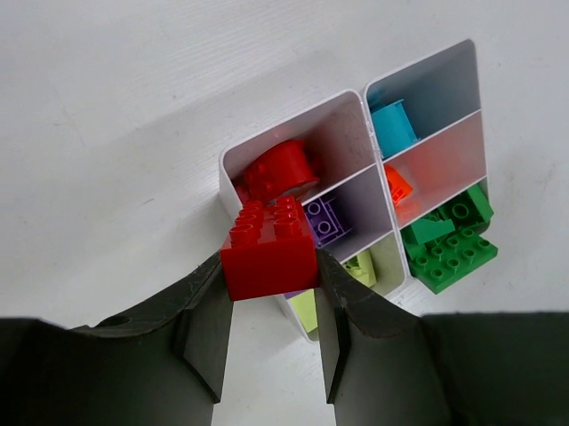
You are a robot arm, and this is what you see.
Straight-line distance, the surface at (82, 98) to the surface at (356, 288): 304mm.
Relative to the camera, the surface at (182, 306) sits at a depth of 85mm.
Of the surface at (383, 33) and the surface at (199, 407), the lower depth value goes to the surface at (199, 407).
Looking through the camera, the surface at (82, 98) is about 295mm away.
